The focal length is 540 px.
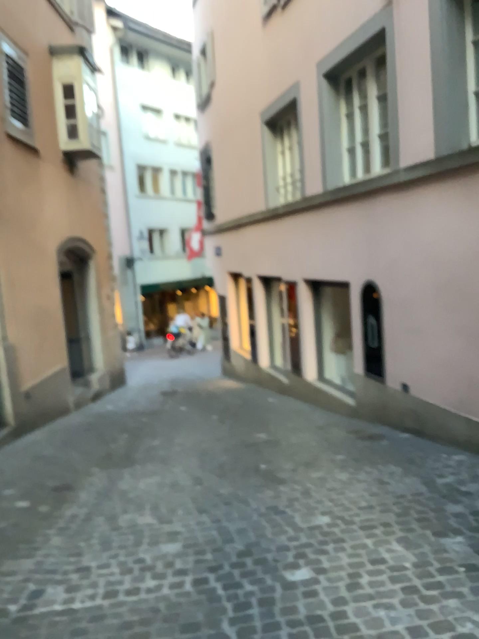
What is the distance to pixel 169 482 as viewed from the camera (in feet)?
14.5

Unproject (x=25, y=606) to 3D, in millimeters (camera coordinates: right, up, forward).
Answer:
(-1054, -1452, 2668)

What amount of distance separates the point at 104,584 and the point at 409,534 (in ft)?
5.36

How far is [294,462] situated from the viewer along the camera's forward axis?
4.62 m

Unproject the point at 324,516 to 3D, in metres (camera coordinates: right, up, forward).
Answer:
(0.53, -1.26, 3.33)

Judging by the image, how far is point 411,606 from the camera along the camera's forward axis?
225cm

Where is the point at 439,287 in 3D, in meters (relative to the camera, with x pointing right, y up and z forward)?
(1.72, 0.22, 4.64)

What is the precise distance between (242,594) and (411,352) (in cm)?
304

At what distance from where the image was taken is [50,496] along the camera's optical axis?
169 inches

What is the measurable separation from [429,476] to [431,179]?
2.37m

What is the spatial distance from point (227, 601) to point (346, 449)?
2584 mm

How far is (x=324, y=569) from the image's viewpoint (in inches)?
104

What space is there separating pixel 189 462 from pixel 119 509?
3.70 feet

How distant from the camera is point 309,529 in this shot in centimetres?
316

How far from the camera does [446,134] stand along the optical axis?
171 inches

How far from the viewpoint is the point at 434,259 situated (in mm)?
4613

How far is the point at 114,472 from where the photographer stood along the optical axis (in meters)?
4.83
